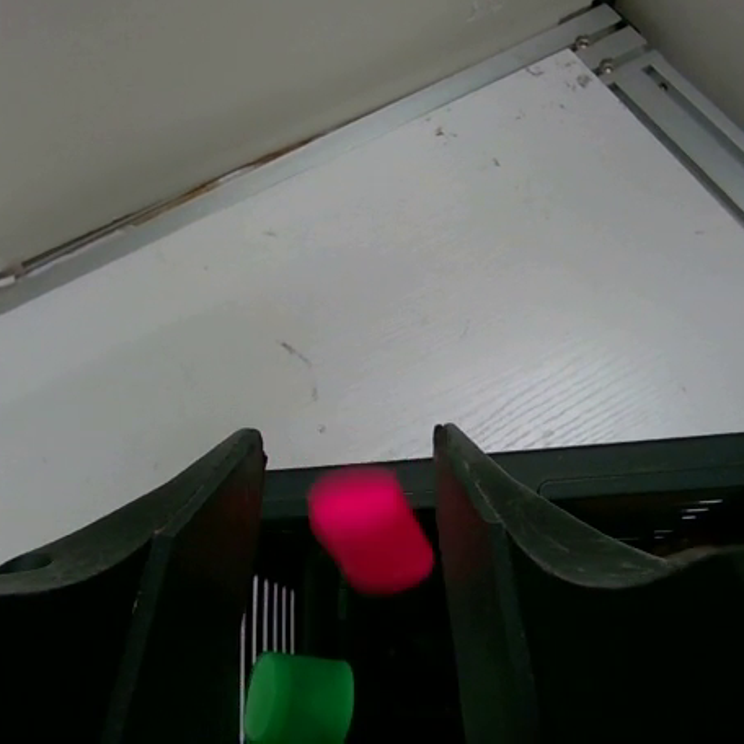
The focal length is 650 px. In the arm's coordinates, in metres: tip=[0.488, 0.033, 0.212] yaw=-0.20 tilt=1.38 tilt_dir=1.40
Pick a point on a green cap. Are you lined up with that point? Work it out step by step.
Green cap: at (299, 695)
Spot straight below the gripper: (424, 578)
Gap right in the image ≈ -0.029 m
Gap up in the image ≈ -0.051 m
Image right, in the arm's axes = (cos(yaw), sin(yaw)) = (cos(-0.20), sin(-0.20)) = (0.980, -0.199)
Image up, in the arm's axes = (-sin(yaw), cos(yaw)) = (0.199, 0.980)
Move = gap right * image right + gap up * image up = -0.029 * (0.980, -0.199) + (-0.051) * (0.199, 0.980) = (-0.039, -0.044) m
New position = tip + move = (0.488, 0.033) + (-0.039, -0.044) = (0.449, -0.011) m
Length of the move = sqrt((-0.039)^2 + (-0.044)^2) = 0.059 m
Lined up (within 0.02 m)? 0.059 >= 0.02, so no
